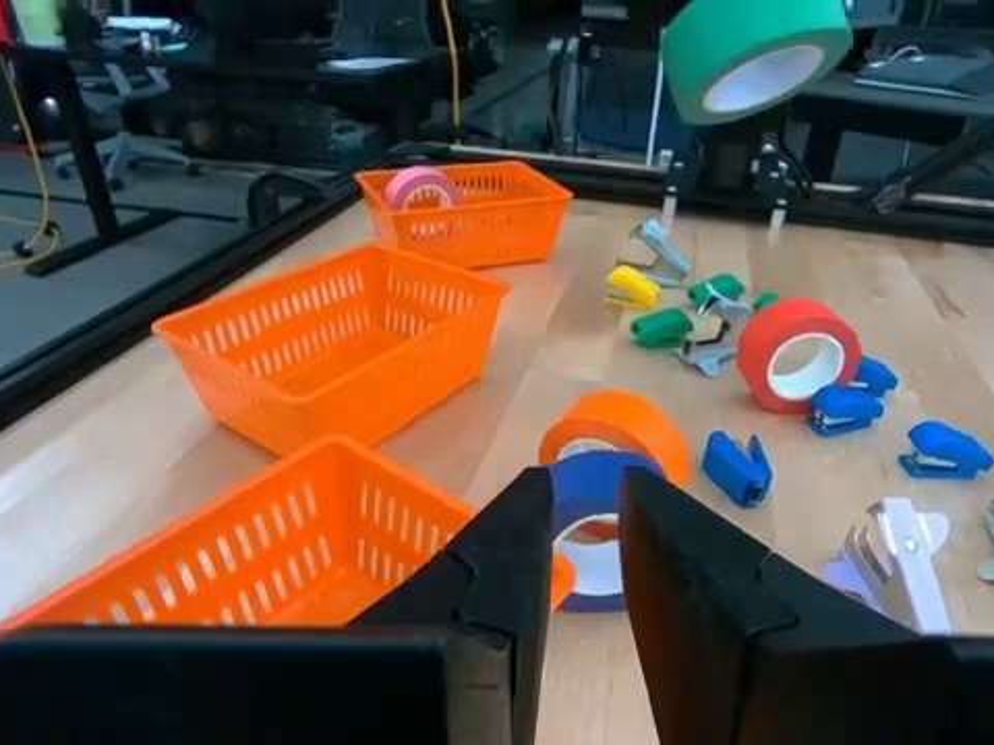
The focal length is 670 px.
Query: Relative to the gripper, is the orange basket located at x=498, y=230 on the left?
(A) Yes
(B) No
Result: A
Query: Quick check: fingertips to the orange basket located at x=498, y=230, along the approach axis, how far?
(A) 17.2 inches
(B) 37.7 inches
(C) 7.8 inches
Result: A
